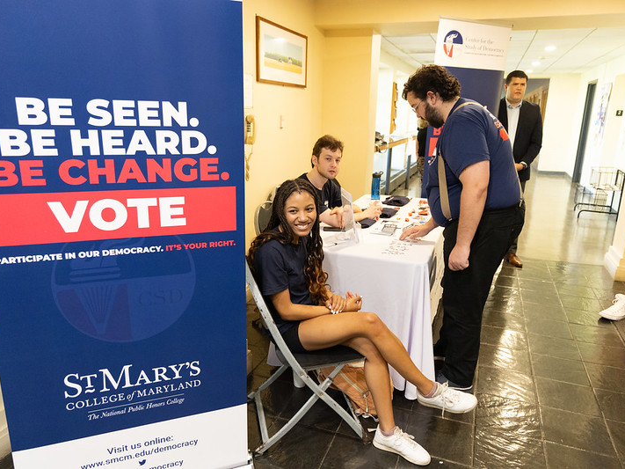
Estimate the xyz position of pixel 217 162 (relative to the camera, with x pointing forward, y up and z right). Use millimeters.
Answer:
(1239, 202, -266)

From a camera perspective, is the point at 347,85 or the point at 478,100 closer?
the point at 478,100

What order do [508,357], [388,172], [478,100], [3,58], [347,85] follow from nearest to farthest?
[3,58], [508,357], [478,100], [347,85], [388,172]

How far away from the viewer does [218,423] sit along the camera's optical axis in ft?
4.70

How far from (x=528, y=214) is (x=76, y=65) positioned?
6.66 metres

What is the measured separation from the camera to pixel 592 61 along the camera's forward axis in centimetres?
842

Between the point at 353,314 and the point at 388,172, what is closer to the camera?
the point at 353,314

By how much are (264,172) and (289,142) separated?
560 millimetres

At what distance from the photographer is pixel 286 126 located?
13.2 feet

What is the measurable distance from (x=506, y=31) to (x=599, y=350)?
2671 millimetres

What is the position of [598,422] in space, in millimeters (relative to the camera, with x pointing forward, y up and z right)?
(2102, -889, 1350)

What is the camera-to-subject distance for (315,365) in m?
1.75

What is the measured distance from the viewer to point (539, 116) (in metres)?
3.92

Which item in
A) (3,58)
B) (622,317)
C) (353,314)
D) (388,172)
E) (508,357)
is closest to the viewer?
(3,58)

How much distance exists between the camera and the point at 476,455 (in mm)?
1881

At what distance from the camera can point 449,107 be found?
2.05m

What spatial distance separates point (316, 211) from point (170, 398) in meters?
0.91

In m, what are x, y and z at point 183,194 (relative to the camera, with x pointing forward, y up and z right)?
(1.22, 0.11, -0.36)

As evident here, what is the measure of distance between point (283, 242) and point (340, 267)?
18.0 inches

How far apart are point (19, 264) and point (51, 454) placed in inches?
22.7

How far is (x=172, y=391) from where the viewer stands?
135cm

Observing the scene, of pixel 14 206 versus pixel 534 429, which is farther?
pixel 534 429

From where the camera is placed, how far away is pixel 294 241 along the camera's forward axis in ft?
6.01
